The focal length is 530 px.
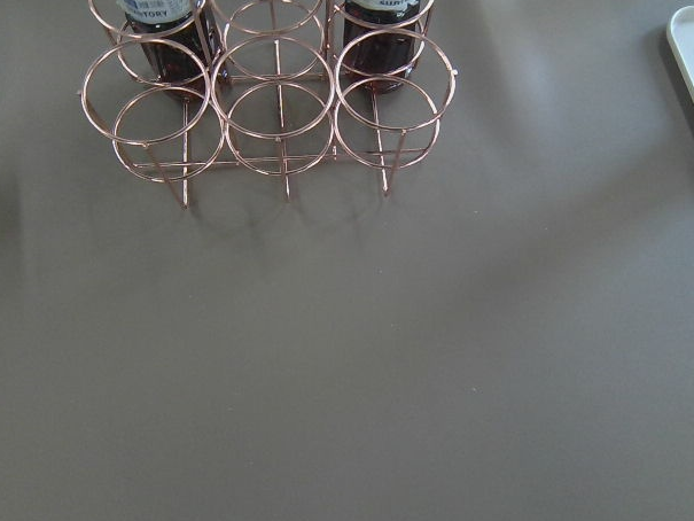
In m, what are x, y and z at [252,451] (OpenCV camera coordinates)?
(-0.074, 0.151, 0.422)

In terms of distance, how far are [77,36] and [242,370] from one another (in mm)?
361

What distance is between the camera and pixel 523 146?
506 millimetres

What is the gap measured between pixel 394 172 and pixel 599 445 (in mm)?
289

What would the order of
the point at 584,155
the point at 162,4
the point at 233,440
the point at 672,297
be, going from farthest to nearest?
the point at 584,155
the point at 672,297
the point at 233,440
the point at 162,4

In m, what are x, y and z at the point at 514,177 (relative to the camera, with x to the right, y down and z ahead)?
(0.157, -0.078, 0.497)

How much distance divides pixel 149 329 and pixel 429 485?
0.850ft

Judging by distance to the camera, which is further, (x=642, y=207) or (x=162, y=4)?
(x=642, y=207)

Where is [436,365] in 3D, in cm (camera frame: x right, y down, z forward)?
(7.5, 8.8, 44.6)

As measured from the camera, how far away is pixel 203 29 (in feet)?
1.369

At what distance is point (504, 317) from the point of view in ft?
1.511

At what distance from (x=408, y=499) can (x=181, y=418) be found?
7.49 inches

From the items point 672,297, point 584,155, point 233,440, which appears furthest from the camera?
point 584,155

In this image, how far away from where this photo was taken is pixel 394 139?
503mm

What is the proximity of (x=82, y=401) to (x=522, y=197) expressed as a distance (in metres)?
0.415

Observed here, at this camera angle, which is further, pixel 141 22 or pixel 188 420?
pixel 188 420

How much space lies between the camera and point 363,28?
0.426 meters

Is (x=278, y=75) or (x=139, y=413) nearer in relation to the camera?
(x=139, y=413)

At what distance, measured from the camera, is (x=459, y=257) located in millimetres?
473

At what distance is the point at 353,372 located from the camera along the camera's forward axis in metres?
0.442

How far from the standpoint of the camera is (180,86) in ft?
1.488

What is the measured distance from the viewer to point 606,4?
1.827ft

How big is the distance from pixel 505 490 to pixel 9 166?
505mm
